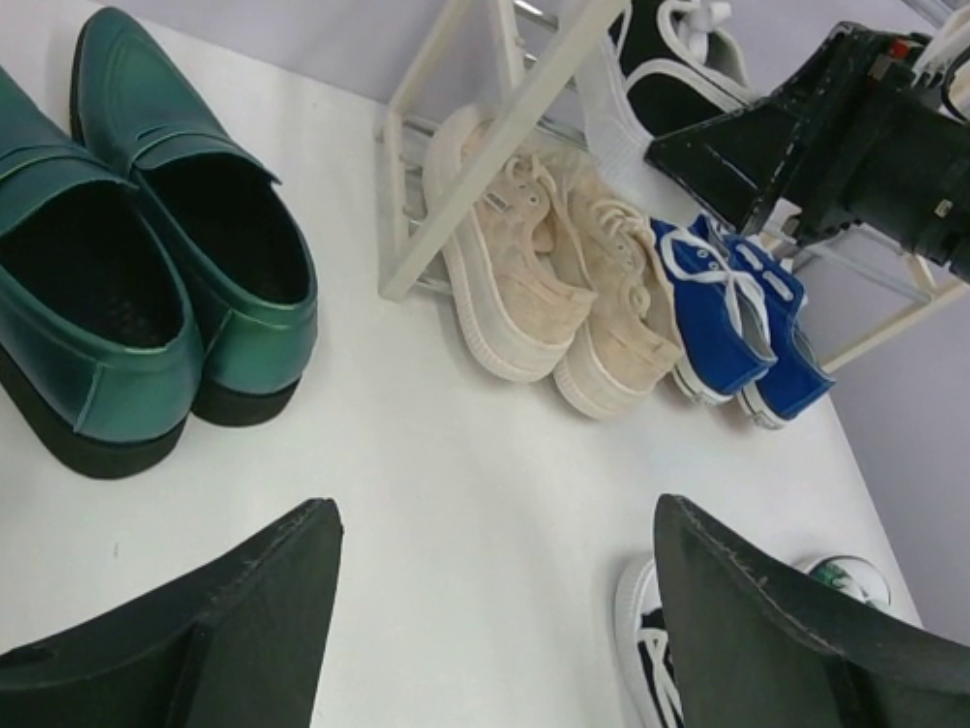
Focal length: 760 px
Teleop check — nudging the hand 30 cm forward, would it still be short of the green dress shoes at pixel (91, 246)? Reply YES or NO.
NO
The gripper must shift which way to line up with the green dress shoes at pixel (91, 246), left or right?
left
